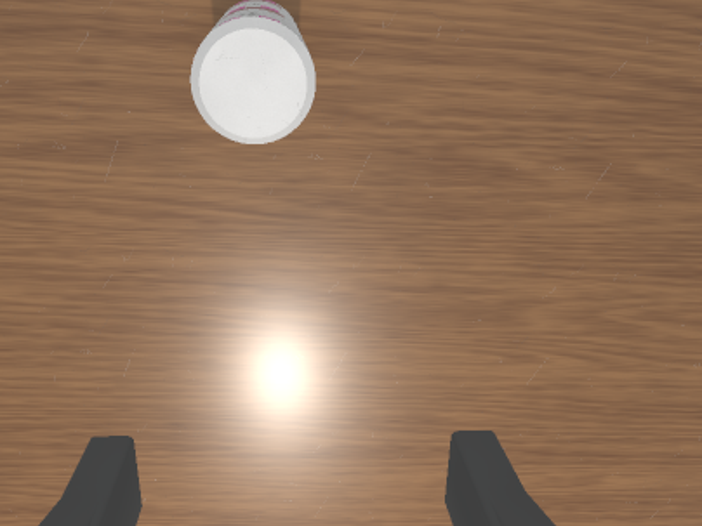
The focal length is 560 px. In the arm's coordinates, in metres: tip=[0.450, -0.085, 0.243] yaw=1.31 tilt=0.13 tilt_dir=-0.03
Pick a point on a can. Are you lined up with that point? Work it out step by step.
Can: at (254, 73)
Where the gripper would land: (274, 105)
Offset right in the image ≈ -0.009 m
Offset up in the image ≈ 0.044 m
Image right, in the arm's axes = (cos(yaw), sin(yaw)) = (cos(1.31), sin(1.31)) = (0.258, 0.966)
Image up, in the arm's axes = (-sin(yaw), cos(yaw)) = (-0.966, 0.258)
Move = offset right * image right + offset up * image up = -0.009 * (0.258, 0.966) + 0.044 * (-0.966, 0.258) = (-0.045, 0.003) m
Target = tip + move = (0.450, -0.085) + (-0.045, 0.003) = (0.405, -0.082) m
Length of the move = sqrt((-0.045)^2 + 0.003^2) = 0.045 m
Lined up (within 0.02 m)? 0.045 >= 0.02, so no
